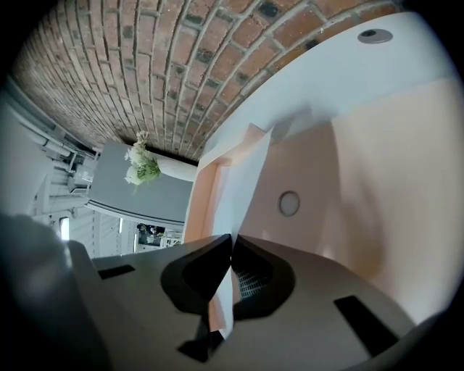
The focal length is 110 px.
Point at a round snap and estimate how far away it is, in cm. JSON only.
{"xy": [289, 203], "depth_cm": 11.1}
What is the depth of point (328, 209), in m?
0.076
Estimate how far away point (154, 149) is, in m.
0.846
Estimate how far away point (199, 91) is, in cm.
29.4
